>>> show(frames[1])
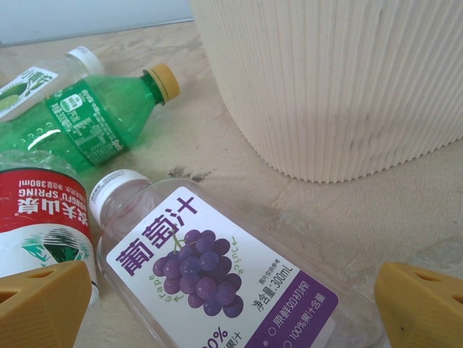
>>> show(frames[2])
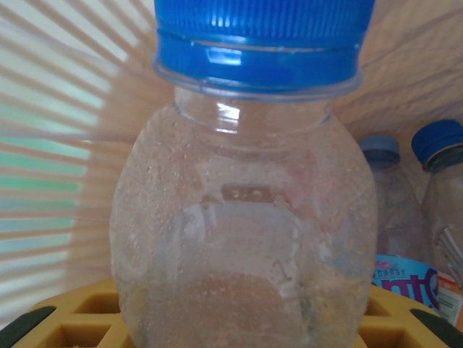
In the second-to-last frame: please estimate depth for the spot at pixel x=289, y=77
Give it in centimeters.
12.5 cm
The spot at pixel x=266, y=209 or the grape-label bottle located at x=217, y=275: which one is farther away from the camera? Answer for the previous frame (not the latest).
The spot at pixel x=266, y=209
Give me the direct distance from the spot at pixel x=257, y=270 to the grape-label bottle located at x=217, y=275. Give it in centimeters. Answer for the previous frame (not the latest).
1.7 cm
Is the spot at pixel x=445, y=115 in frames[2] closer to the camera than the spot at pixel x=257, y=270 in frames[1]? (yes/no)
No
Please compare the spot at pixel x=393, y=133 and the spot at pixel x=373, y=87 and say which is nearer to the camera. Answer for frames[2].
The spot at pixel x=373, y=87
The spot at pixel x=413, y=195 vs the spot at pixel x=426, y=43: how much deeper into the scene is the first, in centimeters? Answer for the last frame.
8.8 cm
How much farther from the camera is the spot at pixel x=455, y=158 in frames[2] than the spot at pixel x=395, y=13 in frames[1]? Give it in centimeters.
7.5 cm
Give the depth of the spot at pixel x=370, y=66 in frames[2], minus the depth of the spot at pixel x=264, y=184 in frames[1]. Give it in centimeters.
-5.7 cm
